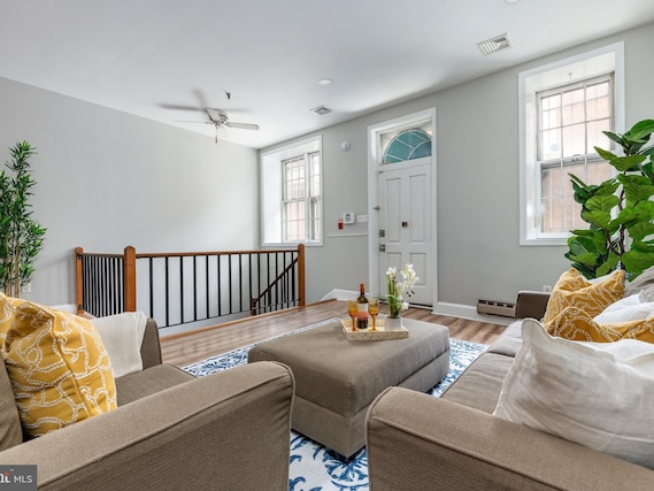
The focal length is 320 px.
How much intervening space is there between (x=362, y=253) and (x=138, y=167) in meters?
3.52

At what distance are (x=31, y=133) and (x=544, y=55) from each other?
18.8 feet

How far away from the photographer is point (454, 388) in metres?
1.24

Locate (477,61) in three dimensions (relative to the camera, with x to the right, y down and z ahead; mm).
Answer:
(1570, -1919, 3324)

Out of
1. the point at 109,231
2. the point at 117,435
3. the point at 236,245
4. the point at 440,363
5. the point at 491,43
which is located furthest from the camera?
the point at 236,245

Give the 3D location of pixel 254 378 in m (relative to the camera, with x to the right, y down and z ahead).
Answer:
(-0.19, 0.35, 0.84)

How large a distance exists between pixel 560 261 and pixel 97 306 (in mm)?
5169

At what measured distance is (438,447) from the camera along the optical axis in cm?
62

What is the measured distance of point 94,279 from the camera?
3.81 m

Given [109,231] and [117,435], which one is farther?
[109,231]

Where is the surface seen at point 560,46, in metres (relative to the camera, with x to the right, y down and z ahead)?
(2.27, -1.93, 3.10)

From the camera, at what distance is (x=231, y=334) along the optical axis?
10.7 ft

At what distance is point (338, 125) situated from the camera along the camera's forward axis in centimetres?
501

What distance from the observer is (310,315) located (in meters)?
4.00

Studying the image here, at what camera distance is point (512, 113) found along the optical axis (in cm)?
346

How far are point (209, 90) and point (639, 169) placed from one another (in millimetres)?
4154

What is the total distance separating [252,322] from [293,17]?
120 inches

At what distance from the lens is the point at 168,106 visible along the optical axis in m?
4.26

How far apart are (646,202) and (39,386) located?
3063 mm

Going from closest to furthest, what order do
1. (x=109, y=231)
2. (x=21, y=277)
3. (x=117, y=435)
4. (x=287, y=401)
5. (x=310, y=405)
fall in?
1. (x=117, y=435)
2. (x=287, y=401)
3. (x=310, y=405)
4. (x=21, y=277)
5. (x=109, y=231)

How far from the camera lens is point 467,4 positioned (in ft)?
8.22

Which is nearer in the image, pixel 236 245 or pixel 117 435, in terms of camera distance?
pixel 117 435

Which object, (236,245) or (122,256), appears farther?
(236,245)
